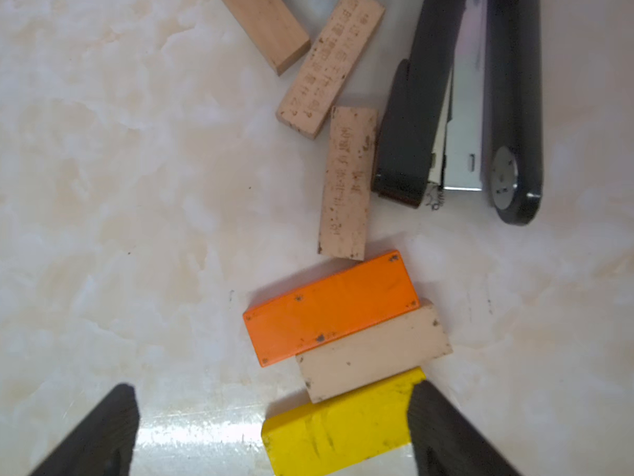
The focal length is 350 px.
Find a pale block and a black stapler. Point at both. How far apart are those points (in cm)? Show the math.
Pale block: pixel (374, 354), depth ≈ 18.1 cm
Black stapler: pixel (474, 66), depth ≈ 17.1 cm
Offset in the image plane ≈ 14.2 cm
Depth offset = 18.1 - 17.1 = 1.0 cm
Distance = √(offset in the image plane² + depth offset²) = √(14.2² + 1.0²) = 14.2 cm
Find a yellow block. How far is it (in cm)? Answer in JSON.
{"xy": [337, 436], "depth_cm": 18.1}
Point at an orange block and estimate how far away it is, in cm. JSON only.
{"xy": [330, 308], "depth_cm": 18.7}
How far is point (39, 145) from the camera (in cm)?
23.2
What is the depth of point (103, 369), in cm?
21.8
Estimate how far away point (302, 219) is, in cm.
20.5
